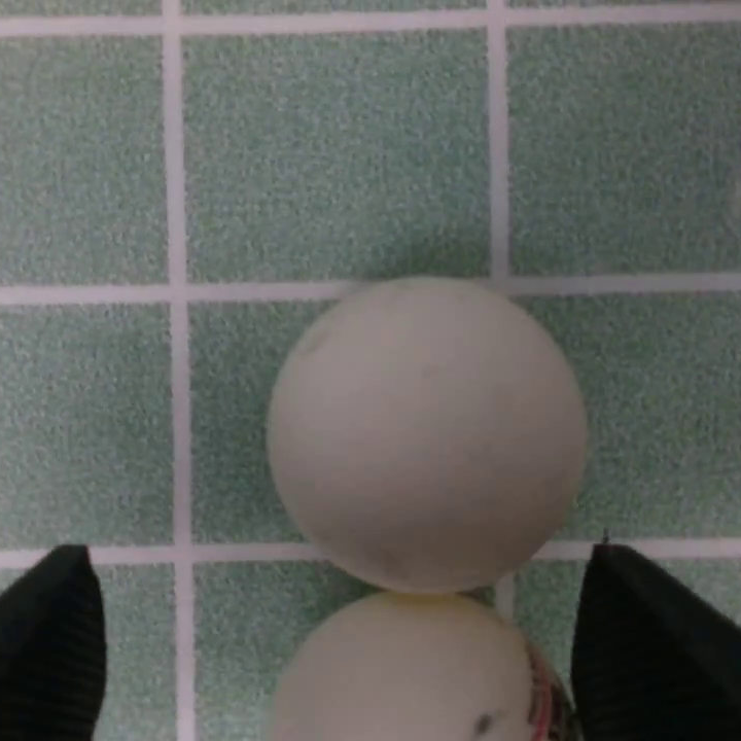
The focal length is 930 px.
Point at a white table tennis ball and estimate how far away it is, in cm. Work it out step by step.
Position in the image: (426, 440)
Opposite edges: (314, 323), (539, 547)
Apparent size = sqrt((539 - 314)**2 + (547 - 323)**2) = 317 px
Real size ~ 3.8 cm
Depth = focal length * real size / apparent size = 930 * 3.8 / 317 = 11.1 cm
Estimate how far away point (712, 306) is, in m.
0.136
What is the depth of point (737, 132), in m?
0.136
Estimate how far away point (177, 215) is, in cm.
13.8
